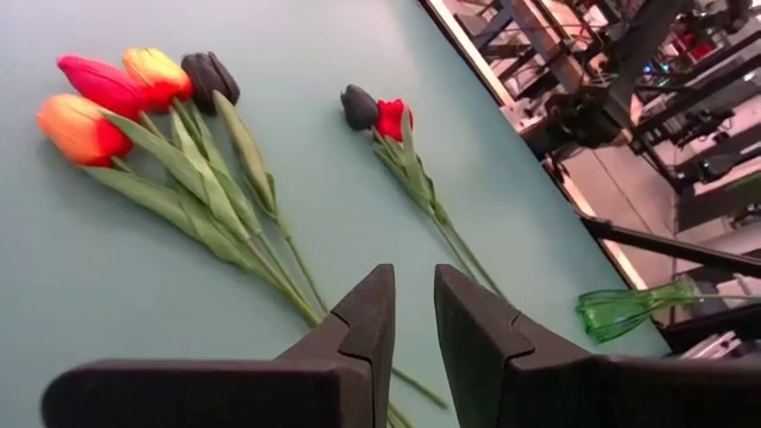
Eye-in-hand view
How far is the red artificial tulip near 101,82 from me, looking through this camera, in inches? Looks like 8.8in.
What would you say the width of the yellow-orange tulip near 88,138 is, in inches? I'd say 1.2in.
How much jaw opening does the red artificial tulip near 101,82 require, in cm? 2.3cm
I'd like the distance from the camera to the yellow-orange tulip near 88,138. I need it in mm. I'd estimate 210mm.
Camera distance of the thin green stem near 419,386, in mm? Approximately 297mm.
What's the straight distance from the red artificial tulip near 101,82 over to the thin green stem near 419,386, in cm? Just about 29.5cm.
